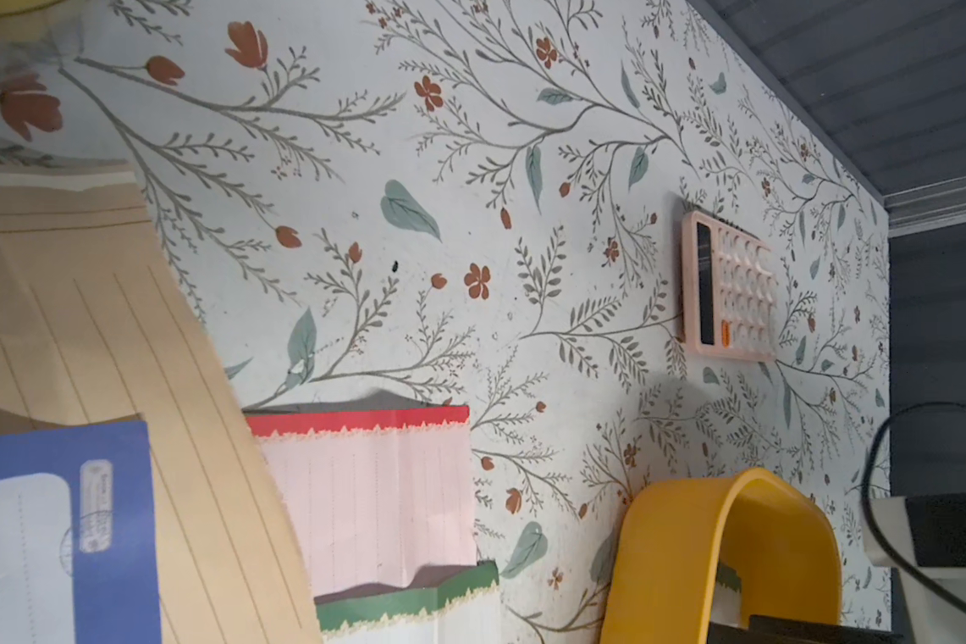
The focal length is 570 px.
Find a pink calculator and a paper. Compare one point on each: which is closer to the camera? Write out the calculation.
Pink calculator: pixel (731, 289), depth ~ 39.2 cm
Paper: pixel (371, 473), depth ~ 22.3 cm
Compare the depths: 22.3 < 39.2
Closer to the camera: paper
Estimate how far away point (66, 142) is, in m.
0.17
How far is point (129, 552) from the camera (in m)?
0.16
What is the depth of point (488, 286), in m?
0.27
